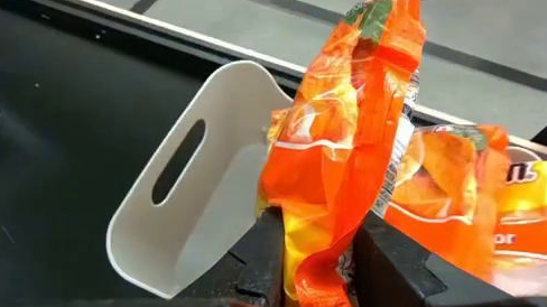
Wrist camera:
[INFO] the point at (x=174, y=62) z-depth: 0.336 m.
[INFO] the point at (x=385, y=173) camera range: 0.092 m.
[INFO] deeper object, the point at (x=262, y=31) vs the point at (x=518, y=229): The point at (x=262, y=31).
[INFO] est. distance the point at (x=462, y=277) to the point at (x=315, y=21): 1.573 m.
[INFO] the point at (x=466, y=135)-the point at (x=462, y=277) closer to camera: The point at (x=462, y=277).
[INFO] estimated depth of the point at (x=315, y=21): 1.525 m.
